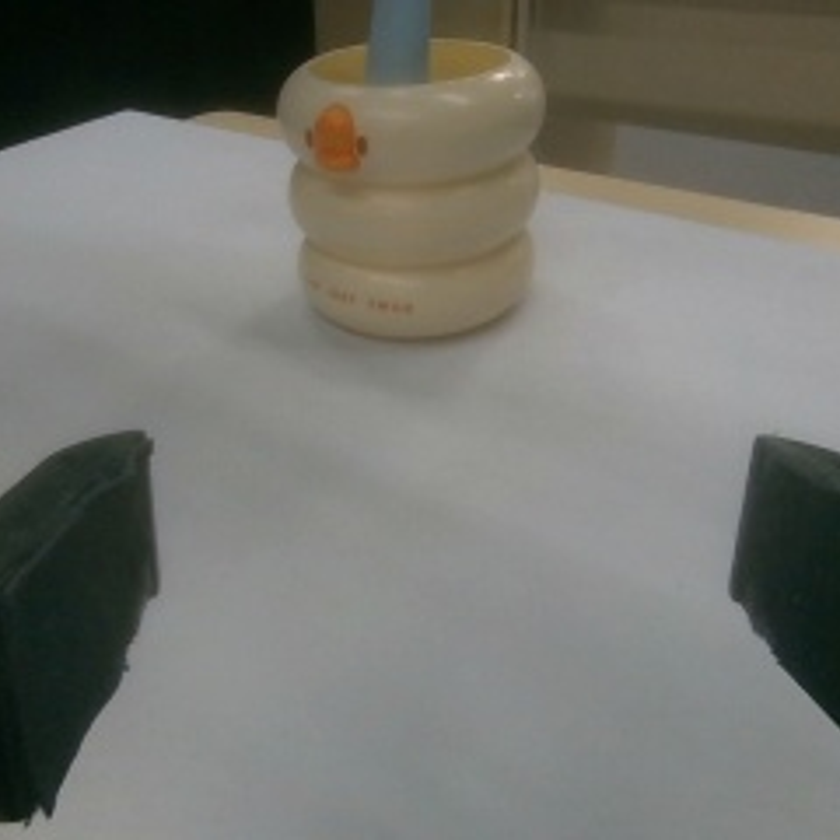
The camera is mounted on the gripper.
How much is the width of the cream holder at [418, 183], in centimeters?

9.7 cm

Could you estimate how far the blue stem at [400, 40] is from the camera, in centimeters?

27.4 cm

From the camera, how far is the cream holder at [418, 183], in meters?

0.278 m

